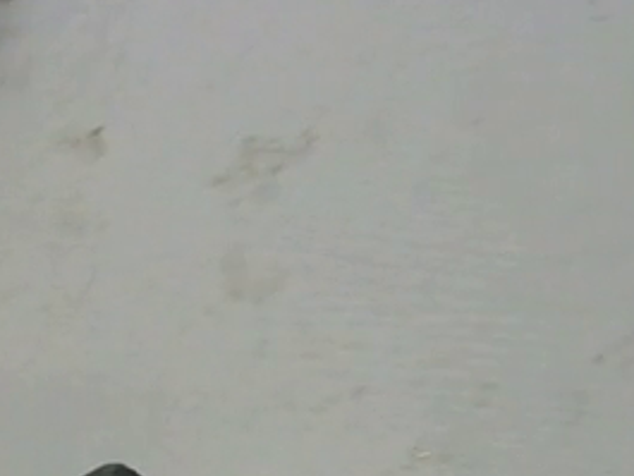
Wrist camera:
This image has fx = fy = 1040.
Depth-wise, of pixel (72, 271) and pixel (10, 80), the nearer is pixel (72, 271).
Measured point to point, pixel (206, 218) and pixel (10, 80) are eleven centimetres apart.
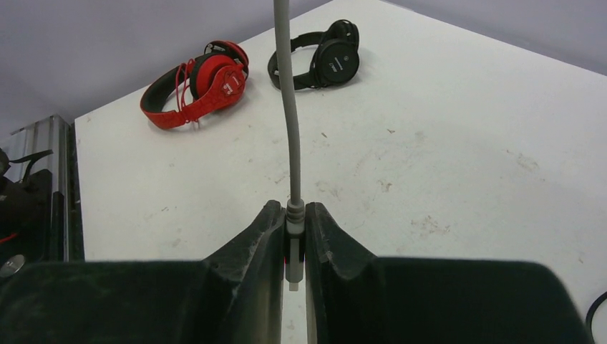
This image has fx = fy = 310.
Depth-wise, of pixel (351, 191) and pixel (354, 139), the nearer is pixel (351, 191).
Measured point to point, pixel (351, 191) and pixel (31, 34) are sixty-three centimetres apart.
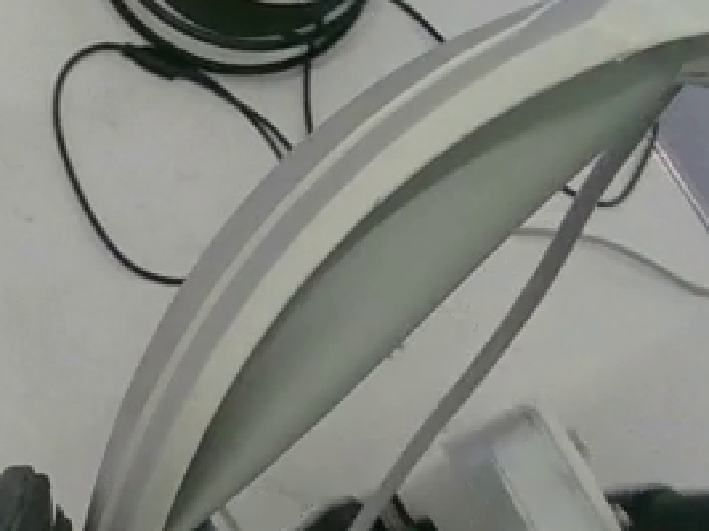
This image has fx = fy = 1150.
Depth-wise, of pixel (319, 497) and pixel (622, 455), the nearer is pixel (319, 497).
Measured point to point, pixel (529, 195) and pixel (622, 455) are sixty centimetres apart.
